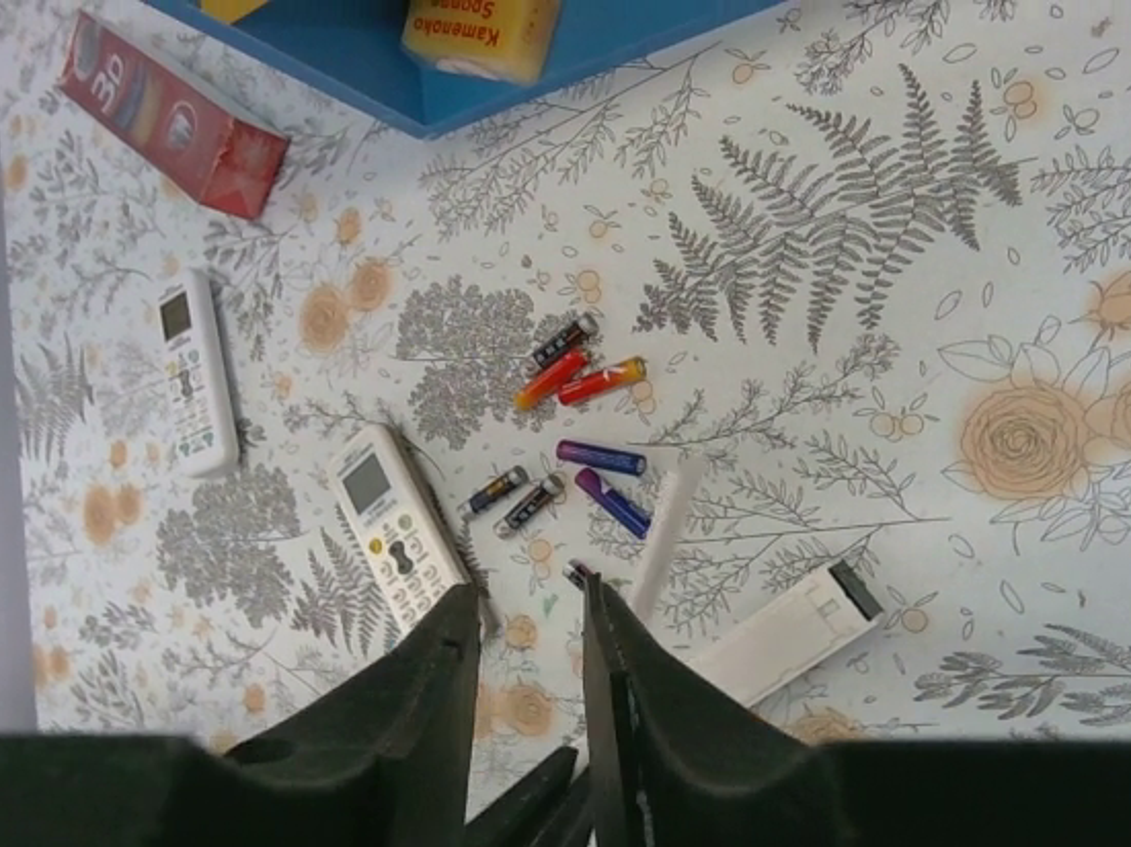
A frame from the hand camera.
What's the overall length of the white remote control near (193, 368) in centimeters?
13 centimetres
